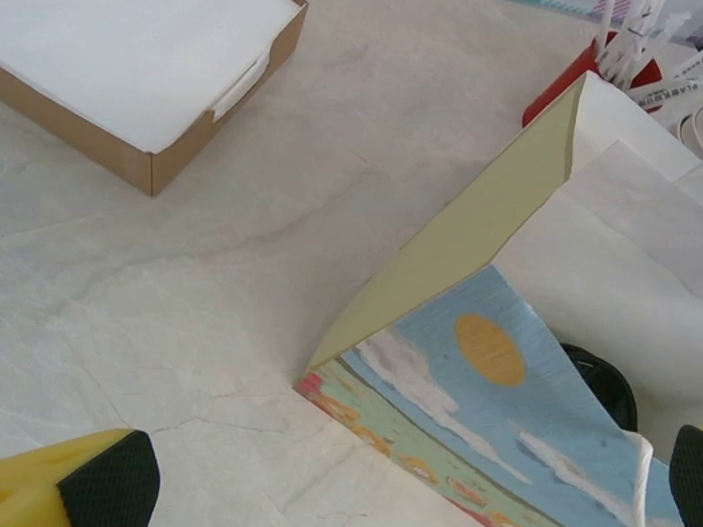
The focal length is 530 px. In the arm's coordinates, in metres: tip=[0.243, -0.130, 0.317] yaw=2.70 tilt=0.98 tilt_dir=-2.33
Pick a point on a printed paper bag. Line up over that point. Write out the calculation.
Printed paper bag: at (439, 365)
Going straight down, the gripper lands at: (218, 496)
Offset right in the image: about 0.055 m
Offset up in the image: about 0.043 m
Image right, in the arm's axes = (cos(yaw), sin(yaw)) = (cos(2.70), sin(2.70)) = (-0.904, 0.427)
Image up, in the arm's axes = (-sin(yaw), cos(yaw)) = (-0.427, -0.904)
Move = offset right * image right + offset up * image up = 0.055 * (-0.904, 0.427) + 0.043 * (-0.427, -0.904) = (-0.068, -0.015) m
Target = tip + move = (0.243, -0.130) + (-0.068, -0.015) = (0.175, -0.145) m
Distance to move = sqrt((-0.068)^2 + (-0.015)^2) = 0.070 m
Lined up before the move (within 0.02 m)? 0.070 >= 0.02, so no
